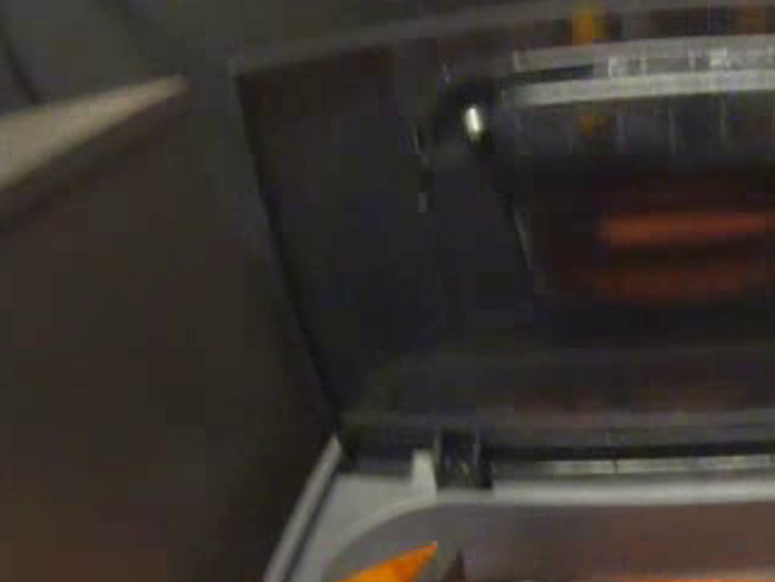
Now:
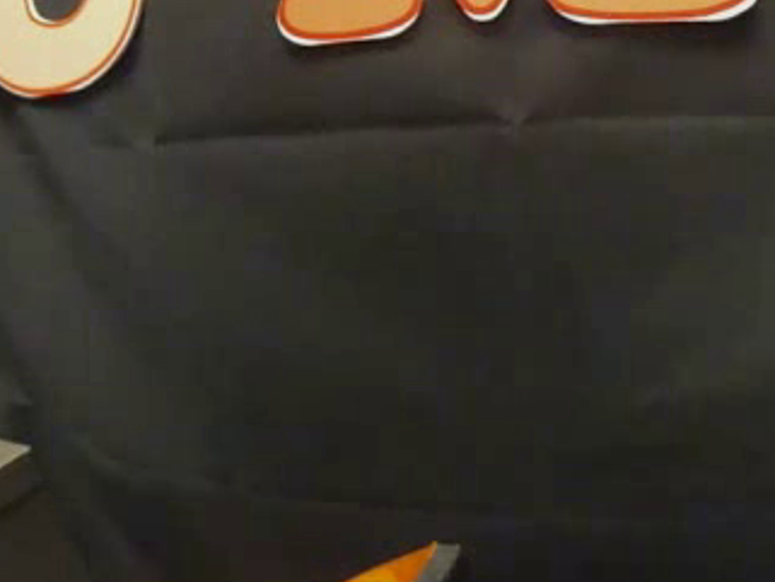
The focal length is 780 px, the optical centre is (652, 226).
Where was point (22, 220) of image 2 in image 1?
[91, 35]
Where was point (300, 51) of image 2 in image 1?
out of view
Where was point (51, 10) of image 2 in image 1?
out of view
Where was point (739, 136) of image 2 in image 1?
out of view
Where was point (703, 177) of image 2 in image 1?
out of view
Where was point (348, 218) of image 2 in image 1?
out of view
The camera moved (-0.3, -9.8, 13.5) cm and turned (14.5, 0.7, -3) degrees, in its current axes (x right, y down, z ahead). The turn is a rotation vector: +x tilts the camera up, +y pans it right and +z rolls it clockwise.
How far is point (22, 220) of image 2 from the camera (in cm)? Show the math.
Same point in image 1: (91, 35)
Lens distortion: too large to triangulate
Estimated depth ≈ 59.4 cm
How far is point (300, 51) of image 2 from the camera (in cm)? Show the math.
Same point in image 1: out of view, so can't triangulate
Estimated depth ≈ 55.7 cm
